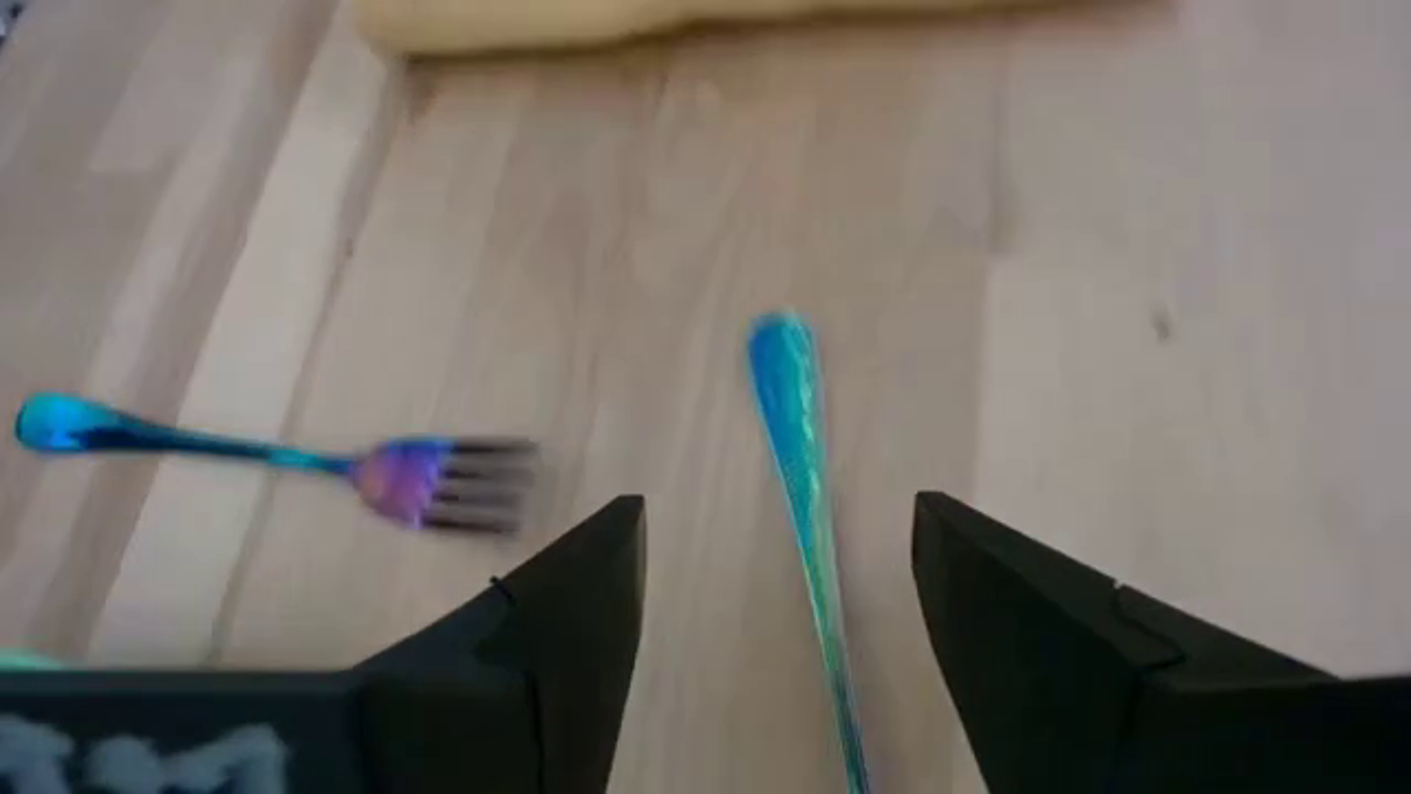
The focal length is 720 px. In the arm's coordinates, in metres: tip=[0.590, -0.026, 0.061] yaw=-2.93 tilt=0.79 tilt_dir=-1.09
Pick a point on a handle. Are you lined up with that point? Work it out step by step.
Handle: at (796, 477)
Going straight down, the gripper lands at: (820, 575)
Offset right in the image ≈ -0.004 m
Offset up in the image ≈ 0.022 m
Image right, in the arm's axes = (cos(yaw), sin(yaw)) = (cos(-2.93), sin(-2.93)) = (-0.978, -0.210)
Image up, in the arm's axes = (-sin(yaw), cos(yaw)) = (0.210, -0.978)
Move = offset right × image right + offset up × image up = -0.004 × (-0.978, -0.210) + 0.022 × (0.210, -0.978) = (0.009, -0.021) m
Target = tip + move = (0.590, -0.026) + (0.009, -0.021) = (0.599, -0.047) m
Distance to move = √(0.009² + (-0.021)²) = 0.023 m
Lined up (within 0.02 m)? 0.023 ≥ 0.02, so no
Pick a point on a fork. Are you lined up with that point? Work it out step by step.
Fork: at (408, 473)
Going straight down, the gripper lands at: (820, 575)
Offset right in the image ≈ -0.108 m
Offset up in the image ≈ 0.030 m
Image right, in the arm's axes = (cos(yaw), sin(yaw)) = (cos(-2.93), sin(-2.93)) = (-0.978, -0.210)
Image up, in the arm's axes = (-sin(yaw), cos(yaw)) = (0.210, -0.978)
Move = offset right × image right + offset up × image up = -0.108 × (-0.978, -0.210) + 0.030 × (0.210, -0.978) = (0.112, -0.007) m
Target = tip + move = (0.590, -0.026) + (0.112, -0.007) = (0.702, -0.033) m
Distance to move = √(0.112² + (-0.007)²) = 0.112 m
Lined up (within 0.02 m)? 0.112 ≥ 0.02, so no
